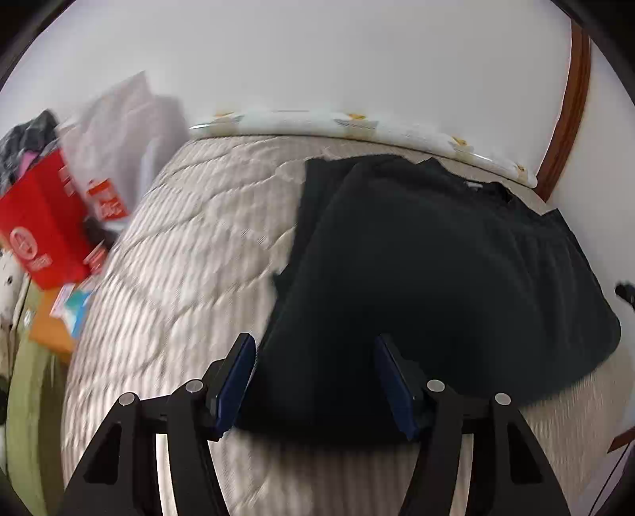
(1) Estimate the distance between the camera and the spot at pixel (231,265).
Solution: 18.8 centimetres
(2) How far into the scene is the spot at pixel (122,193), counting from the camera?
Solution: 30.9 centimetres
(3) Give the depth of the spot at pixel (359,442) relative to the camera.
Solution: 11.1 centimetres
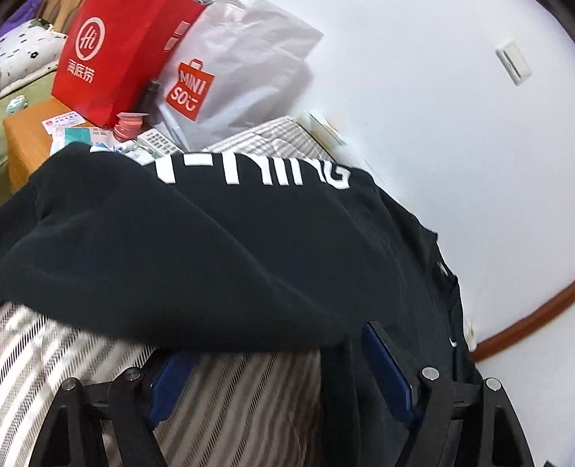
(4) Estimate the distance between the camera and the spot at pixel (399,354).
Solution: 7.8 centimetres
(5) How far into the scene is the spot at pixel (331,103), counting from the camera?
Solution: 41.9 centimetres
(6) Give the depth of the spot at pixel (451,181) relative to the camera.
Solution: 42.0 centimetres
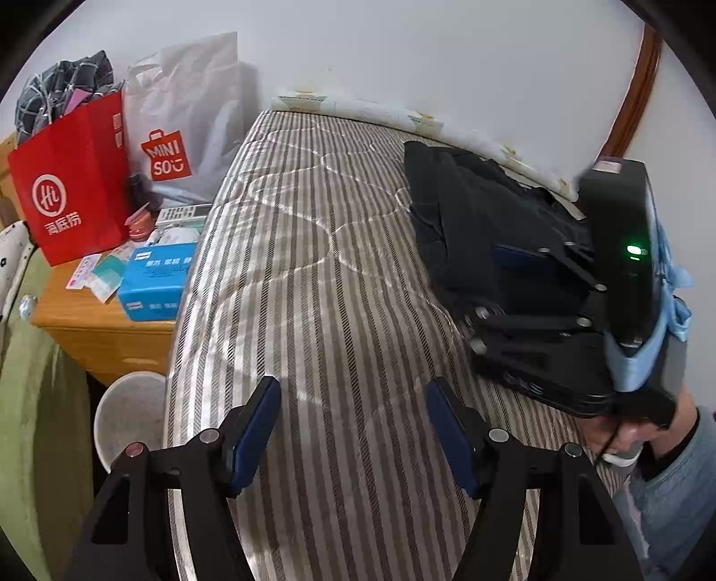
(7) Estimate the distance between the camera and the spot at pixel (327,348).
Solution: 14.2 centimetres
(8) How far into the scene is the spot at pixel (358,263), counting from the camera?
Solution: 18.9 centimetres
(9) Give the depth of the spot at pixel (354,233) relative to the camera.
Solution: 20.8 centimetres
